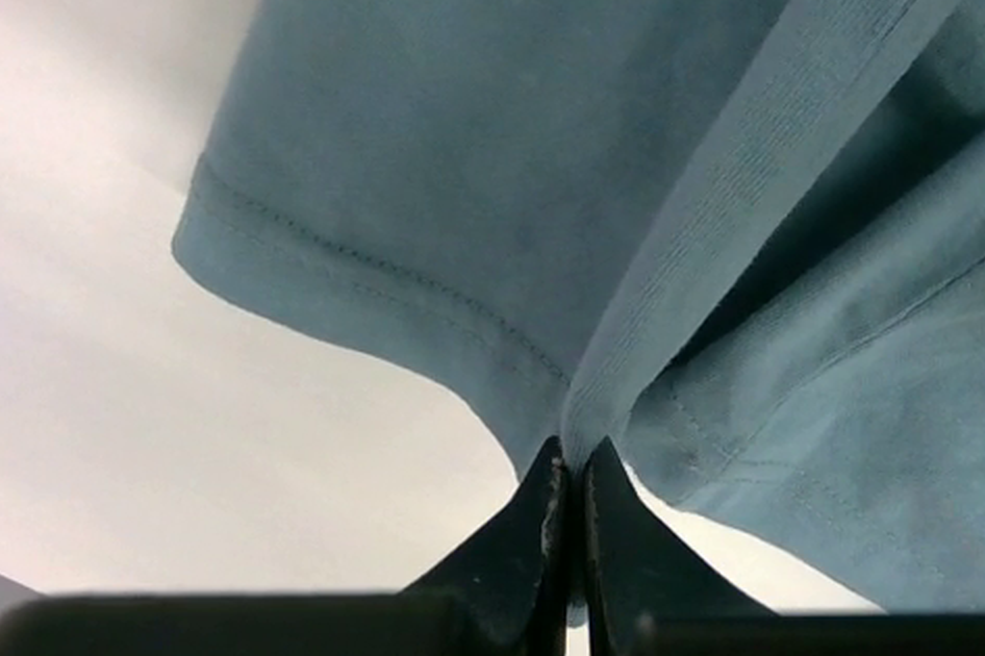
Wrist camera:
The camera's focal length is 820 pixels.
(1) How far forward, along the gripper's axis, is the cloth at (592, 392) from the tips of the jaws in inches?
Solution: about 0.3 inches
(2) So if I just push forward from here, do I pass within 0.9 inches of the cloth at (592, 392)? Reply YES or NO.
Solution: YES
